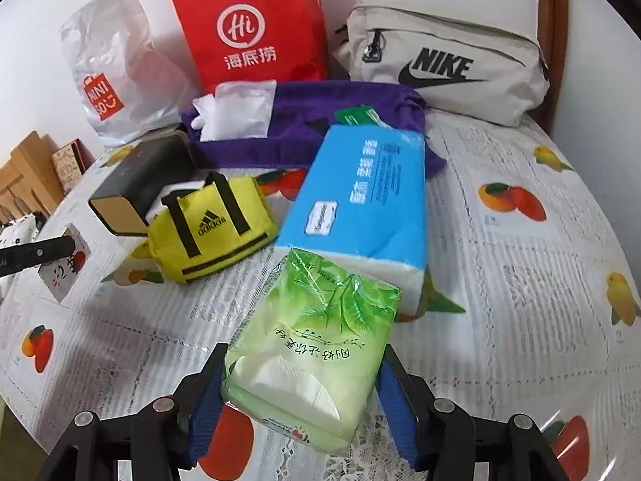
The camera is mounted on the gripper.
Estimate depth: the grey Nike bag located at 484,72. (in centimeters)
28 centimeters
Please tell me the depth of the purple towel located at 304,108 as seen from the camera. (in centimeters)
39 centimeters
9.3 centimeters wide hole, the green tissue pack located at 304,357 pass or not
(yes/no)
Yes
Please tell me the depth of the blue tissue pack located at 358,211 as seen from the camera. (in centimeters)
16 centimeters
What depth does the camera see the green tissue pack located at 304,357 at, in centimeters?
10 centimeters
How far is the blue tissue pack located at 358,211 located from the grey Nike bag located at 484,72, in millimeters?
373 millimeters
